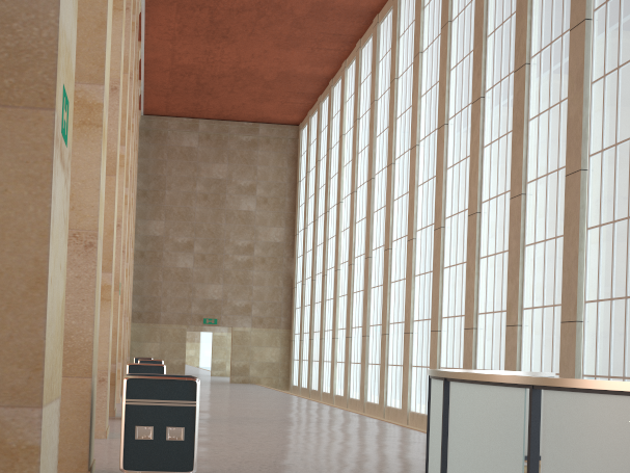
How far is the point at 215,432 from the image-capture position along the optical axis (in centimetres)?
2137

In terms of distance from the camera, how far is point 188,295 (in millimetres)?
59896

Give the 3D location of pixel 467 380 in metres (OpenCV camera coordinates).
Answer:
(1.75, 1.66, 10.60)

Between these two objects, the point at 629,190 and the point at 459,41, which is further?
the point at 459,41

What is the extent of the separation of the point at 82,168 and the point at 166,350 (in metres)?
47.5

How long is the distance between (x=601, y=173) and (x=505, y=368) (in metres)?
6.50

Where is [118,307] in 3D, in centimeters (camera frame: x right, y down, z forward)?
(-556, 199, 2570)

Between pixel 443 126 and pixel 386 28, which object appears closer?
pixel 443 126

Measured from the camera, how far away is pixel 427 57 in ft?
115

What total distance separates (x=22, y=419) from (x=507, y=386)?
5334mm

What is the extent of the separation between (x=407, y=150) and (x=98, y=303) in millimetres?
24813

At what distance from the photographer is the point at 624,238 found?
65.8 ft

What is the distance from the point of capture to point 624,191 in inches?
797

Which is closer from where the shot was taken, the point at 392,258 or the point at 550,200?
the point at 550,200

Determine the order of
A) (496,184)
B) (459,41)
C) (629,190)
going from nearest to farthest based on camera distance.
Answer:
(629,190)
(496,184)
(459,41)

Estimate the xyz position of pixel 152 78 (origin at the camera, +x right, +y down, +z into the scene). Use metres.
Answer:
(-9.28, -8.91, 52.83)

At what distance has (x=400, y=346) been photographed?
35966 millimetres

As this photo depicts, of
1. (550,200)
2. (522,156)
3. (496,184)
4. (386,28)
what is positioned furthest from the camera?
(386,28)

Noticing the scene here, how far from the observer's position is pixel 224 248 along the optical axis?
2391 inches

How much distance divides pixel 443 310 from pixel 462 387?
67.3 feet

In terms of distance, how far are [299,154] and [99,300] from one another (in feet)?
159

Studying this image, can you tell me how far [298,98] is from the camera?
5621 centimetres

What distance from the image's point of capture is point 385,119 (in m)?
40.6
